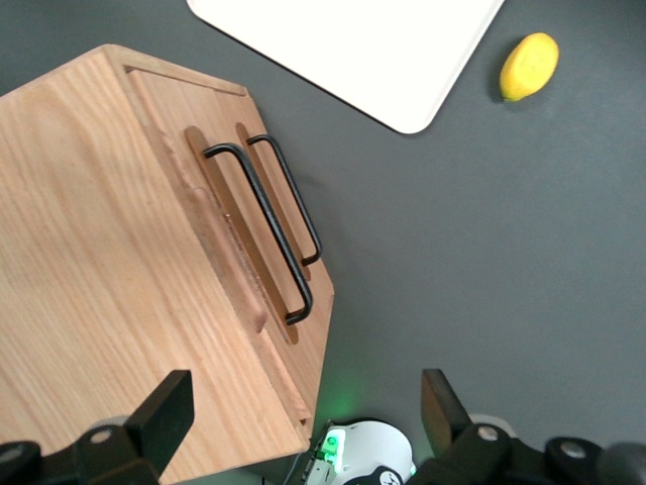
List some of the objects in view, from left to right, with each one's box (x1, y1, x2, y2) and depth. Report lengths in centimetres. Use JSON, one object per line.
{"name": "wooden cabinet", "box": [0, 45, 333, 482], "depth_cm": 28.4}
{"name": "white board", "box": [187, 0, 504, 133], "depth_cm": 52.6}
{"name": "yellow lemon", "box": [500, 32, 559, 102], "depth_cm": 47.9}

